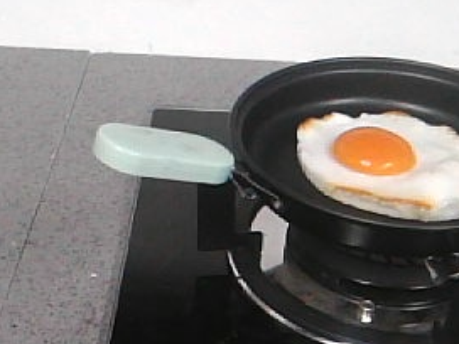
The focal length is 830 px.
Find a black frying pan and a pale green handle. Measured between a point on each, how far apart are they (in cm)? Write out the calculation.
Black frying pan: pixel (264, 129), depth ≈ 44.1 cm
Pale green handle: pixel (162, 154), depth ≈ 34.1 cm
Offset in the image plane ≈ 5.6 cm
Depth offset = 44.1 - 34.1 = 10.0 cm
Total distance = √(offset in the image plane² + depth offset²) = √(5.6² + 10.0²) = 11.5 cm
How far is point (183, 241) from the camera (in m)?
0.485
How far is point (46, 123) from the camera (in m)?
0.599
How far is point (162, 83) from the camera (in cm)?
65.3
